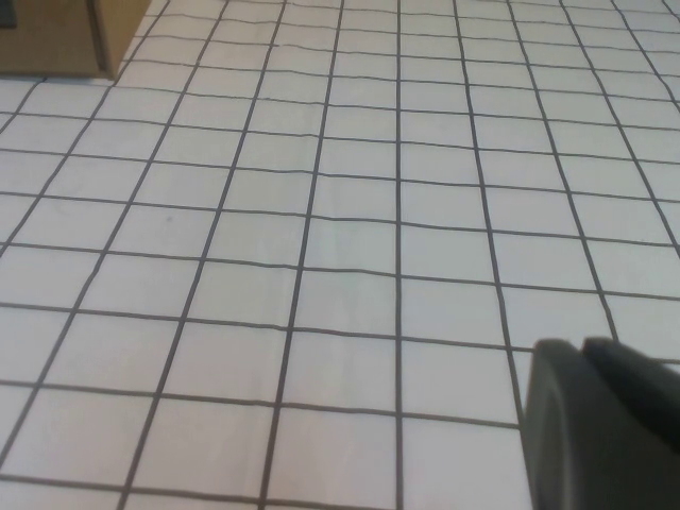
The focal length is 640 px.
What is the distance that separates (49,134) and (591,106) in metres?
0.35

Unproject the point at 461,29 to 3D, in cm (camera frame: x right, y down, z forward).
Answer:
(10.5, -18.9, 52.3)

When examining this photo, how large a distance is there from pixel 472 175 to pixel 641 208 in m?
0.09

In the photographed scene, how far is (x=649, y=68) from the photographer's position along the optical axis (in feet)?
1.59

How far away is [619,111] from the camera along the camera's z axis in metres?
0.44

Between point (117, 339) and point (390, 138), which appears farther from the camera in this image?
point (390, 138)

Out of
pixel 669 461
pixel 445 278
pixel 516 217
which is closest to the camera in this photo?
pixel 669 461

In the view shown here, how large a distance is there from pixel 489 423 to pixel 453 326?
0.05 metres

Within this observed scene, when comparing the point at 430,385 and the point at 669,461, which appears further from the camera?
the point at 430,385

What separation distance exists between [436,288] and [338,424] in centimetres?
8.9

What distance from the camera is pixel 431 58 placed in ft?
1.58

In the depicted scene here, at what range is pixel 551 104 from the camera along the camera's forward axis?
43.9 cm

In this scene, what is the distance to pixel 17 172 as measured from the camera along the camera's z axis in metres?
0.36

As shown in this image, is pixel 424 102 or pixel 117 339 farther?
pixel 424 102

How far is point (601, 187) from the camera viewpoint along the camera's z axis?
0.37 m

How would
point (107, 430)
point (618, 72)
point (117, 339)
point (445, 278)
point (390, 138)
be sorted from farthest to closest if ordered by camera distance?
point (618, 72) > point (390, 138) > point (445, 278) > point (117, 339) > point (107, 430)

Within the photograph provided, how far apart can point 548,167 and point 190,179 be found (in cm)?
20.9

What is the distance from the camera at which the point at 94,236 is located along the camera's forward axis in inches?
12.74

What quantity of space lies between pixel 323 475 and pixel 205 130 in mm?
242

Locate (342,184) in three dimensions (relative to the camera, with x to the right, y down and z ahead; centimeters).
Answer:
(0.6, -4.4, 36.4)

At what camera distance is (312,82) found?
450 mm

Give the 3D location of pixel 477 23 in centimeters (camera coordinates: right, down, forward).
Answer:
(12.0, -19.6, 53.1)

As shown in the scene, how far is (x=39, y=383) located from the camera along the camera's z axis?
0.26m
